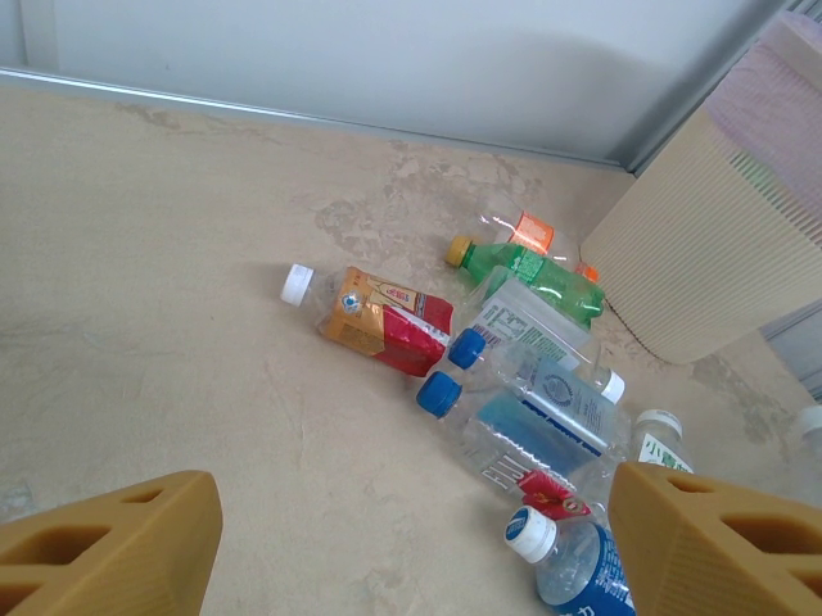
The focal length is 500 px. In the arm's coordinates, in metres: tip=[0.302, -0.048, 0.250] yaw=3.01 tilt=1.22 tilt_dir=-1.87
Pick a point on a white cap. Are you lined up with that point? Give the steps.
White cap: pixel (529, 531)
Spot straight below the gripper: below the image
Error right in the image ~ 0.175 m
Error up in the image ~ 0.070 m
Image right, in the arm's axes = (cos(yaw), sin(yaw)) = (cos(3.01), sin(3.01)) = (-0.991, 0.131)
Image up, in the arm's axes = (-sin(yaw), cos(yaw)) = (-0.131, -0.991)
Move = error right * image right + error up * image up = 0.175 * (-0.991, 0.131) + 0.070 * (-0.131, -0.991) = (-0.183, -0.046) m
Target = tip + move = (0.302, -0.048) + (-0.183, -0.046) = (0.119, -0.094) m
Distance to move = sqrt((-0.183)**2 + (-0.046)**2) = 0.189 m
Lined up (within 0.02 m)? 0.189 >= 0.02, so no
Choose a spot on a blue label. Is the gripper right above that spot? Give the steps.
Blue label: pixel (606, 596)
Spot straight below the gripper: below the image
Error right in the image ~ 0.217 m
Error up in the image ~ 0.034 m
Image right, in the arm's axes = (cos(yaw), sin(yaw)) = (cos(3.01), sin(3.01)) = (-0.991, 0.131)
Image up, in the arm's axes = (-sin(yaw), cos(yaw)) = (-0.131, -0.991)
Move = error right * image right + error up * image up = 0.217 * (-0.991, 0.131) + 0.034 * (-0.131, -0.991) = (-0.220, -0.005) m
Target = tip + move = (0.302, -0.048) + (-0.220, -0.005) = (0.082, -0.053) m
Distance to move = sqrt((-0.220)**2 + (-0.005)**2) = 0.220 m
Lined up (within 0.02 m)? 0.220 >= 0.02, so no
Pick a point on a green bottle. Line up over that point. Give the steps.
Green bottle: pixel (572, 294)
Spot straight below the gripper: below the image
Error right in the image ~ 0.253 m
Error up in the image ~ 0.296 m
Image right, in the arm's axes = (cos(yaw), sin(yaw)) = (cos(3.01), sin(3.01)) = (-0.991, 0.131)
Image up, in the arm's axes = (-sin(yaw), cos(yaw)) = (-0.131, -0.991)
Move = error right * image right + error up * image up = 0.253 * (-0.991, 0.131) + 0.296 * (-0.131, -0.991) = (-0.289, -0.260) m
Target = tip + move = (0.302, -0.048) + (-0.289, -0.260) = (0.013, -0.308) m
Distance to move = sqrt((-0.289)**2 + (-0.260)**2) = 0.389 m
Lined up already (within 0.02 m)? 0.389 >= 0.02, so no
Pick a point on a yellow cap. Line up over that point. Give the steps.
Yellow cap: pixel (460, 243)
Spot straight below the gripper: below the image
Error right in the image ~ 0.146 m
Error up in the image ~ 0.345 m
Image right, in the arm's axes = (cos(yaw), sin(yaw)) = (cos(3.01), sin(3.01)) = (-0.991, 0.131)
Image up, in the arm's axes = (-sin(yaw), cos(yaw)) = (-0.131, -0.991)
Move = error right * image right + error up * image up = 0.146 * (-0.991, 0.131) + 0.345 * (-0.131, -0.991) = (-0.190, -0.323) m
Target = tip + move = (0.302, -0.048) + (-0.190, -0.323) = (0.112, -0.371) m
Distance to move = sqrt((-0.190)**2 + (-0.323)**2) = 0.375 m
Lined up already (within 0.02 m)? 0.375 >= 0.02, so no
